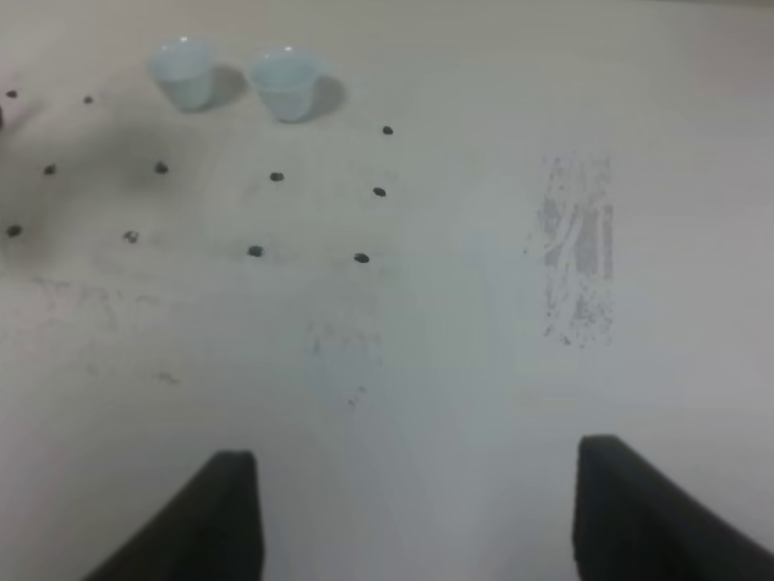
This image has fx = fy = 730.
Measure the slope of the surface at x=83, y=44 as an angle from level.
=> ~0 deg.
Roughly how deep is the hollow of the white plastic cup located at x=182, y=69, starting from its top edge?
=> ~3.6 cm.
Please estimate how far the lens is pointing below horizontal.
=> ~51 deg.
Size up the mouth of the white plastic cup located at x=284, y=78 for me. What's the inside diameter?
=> ~4.7 cm.
